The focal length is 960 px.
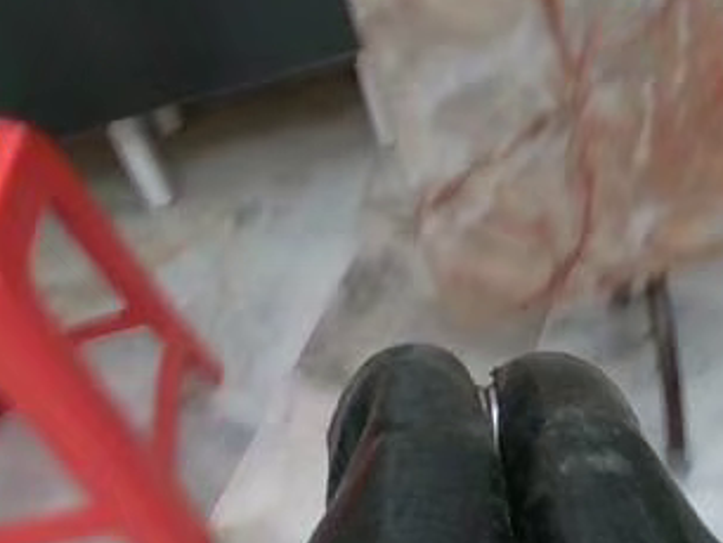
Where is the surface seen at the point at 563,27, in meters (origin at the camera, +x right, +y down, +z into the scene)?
(0.148, -0.178, 0.703)

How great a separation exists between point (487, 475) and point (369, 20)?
2.111 feet

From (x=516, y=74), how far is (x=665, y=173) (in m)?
0.162

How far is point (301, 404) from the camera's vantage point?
1149mm

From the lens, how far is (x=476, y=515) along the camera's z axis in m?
0.065

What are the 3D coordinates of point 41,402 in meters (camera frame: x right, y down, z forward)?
(-0.286, 0.118, 0.861)

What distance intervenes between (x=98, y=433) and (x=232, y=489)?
0.768 ft

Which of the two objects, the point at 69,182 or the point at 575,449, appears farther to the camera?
the point at 69,182

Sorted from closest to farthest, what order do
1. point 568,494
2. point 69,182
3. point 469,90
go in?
point 568,494 < point 469,90 < point 69,182

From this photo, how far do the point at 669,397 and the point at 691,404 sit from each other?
10.4 centimetres

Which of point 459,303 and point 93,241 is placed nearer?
point 459,303

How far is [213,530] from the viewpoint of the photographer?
3.429 ft

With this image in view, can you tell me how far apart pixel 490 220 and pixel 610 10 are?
7.41 inches

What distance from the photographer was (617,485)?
6.6 centimetres

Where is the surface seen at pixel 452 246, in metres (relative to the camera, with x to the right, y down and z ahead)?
(0.076, -0.020, 0.796)

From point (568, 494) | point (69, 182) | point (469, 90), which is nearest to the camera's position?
point (568, 494)

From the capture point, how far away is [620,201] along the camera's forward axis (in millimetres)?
791

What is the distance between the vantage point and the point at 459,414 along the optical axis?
80mm

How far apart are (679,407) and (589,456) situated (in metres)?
0.891

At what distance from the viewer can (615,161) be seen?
77.0 centimetres

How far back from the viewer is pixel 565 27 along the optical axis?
0.703 meters

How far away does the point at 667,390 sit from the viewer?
904 mm

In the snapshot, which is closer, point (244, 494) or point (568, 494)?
point (568, 494)
